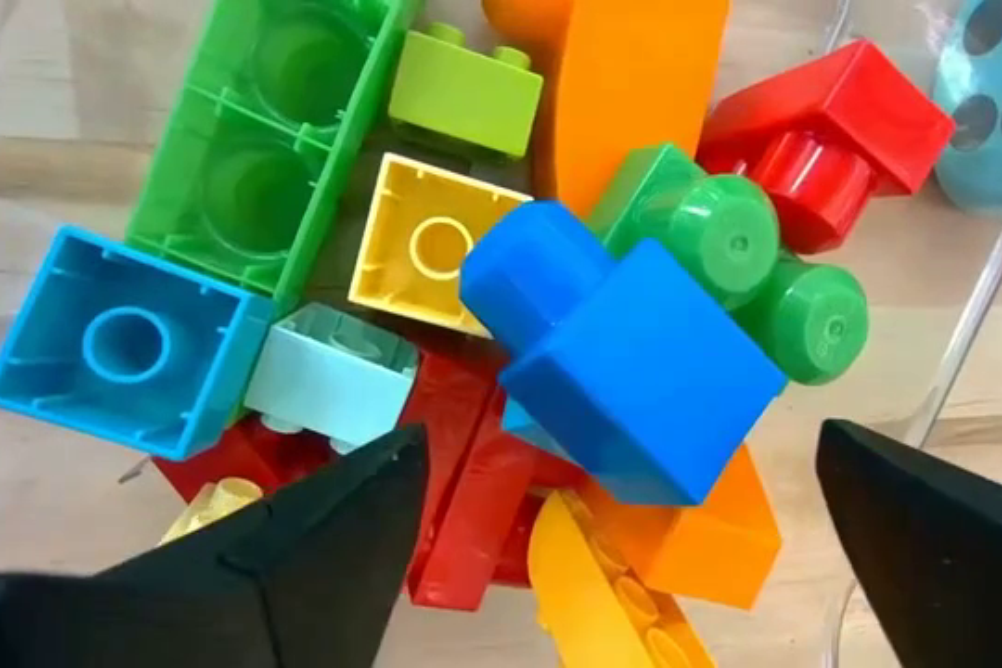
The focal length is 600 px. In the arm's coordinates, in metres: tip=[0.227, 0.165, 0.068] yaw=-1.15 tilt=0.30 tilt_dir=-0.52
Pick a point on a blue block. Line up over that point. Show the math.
Blue block: pixel (624, 362)
Spot straight below the gripper: (630, 444)
Gap right in the picture ≈ -0.003 m
Gap up in the picture ≈ 0.017 m
Picture right, in the arm's axes = (cos(yaw), sin(yaw)) = (cos(-1.15), sin(-1.15)) = (0.408, -0.913)
Picture up, in the arm's axes = (-sin(yaw), cos(yaw)) = (0.913, 0.408)
Move = gap right * picture right + gap up * picture up = -0.003 * (0.408, -0.913) + 0.017 * (0.913, 0.408) = (0.014, 0.010) m
Goal = tip + move = (0.227, 0.165) + (0.014, 0.010) = (0.241, 0.175) m
Distance to move = sqrt(0.014^2 + 0.010^2) = 0.017 m
Lined up before the move (within 0.02 m)? 0.017 < 0.02, so yes
